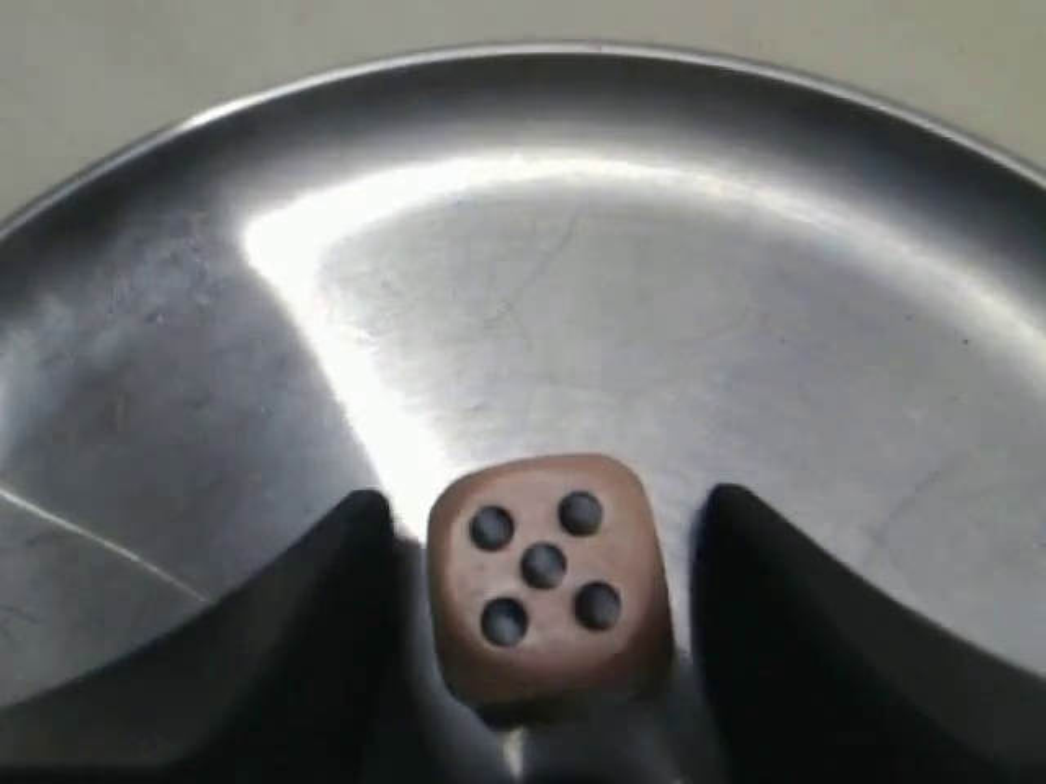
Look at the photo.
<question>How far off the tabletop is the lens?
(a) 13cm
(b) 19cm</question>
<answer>(a)</answer>
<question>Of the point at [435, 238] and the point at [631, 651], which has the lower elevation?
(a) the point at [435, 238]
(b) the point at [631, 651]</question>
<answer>(a)</answer>
